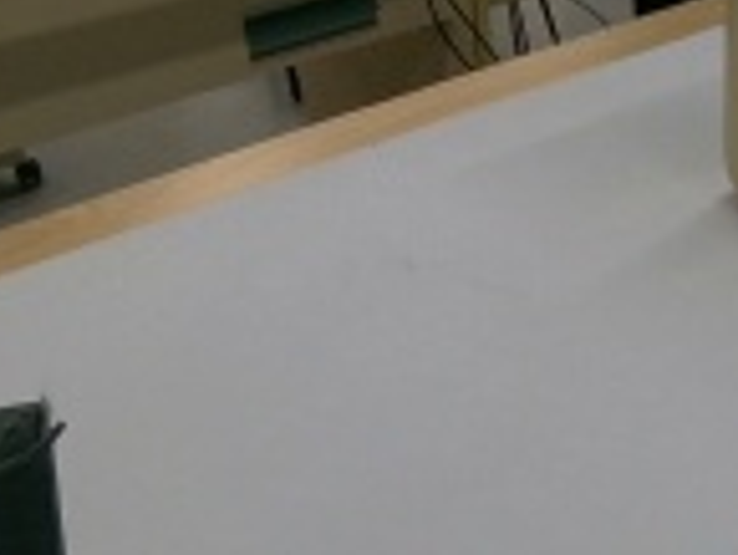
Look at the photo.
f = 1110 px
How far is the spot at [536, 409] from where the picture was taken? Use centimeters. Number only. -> 27.7
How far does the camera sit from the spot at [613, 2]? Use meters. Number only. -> 1.817
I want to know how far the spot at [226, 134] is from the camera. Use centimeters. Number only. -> 221.9
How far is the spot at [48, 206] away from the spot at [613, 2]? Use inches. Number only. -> 41.1
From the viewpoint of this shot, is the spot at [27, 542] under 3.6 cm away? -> no
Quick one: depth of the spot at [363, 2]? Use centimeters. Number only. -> 160.5
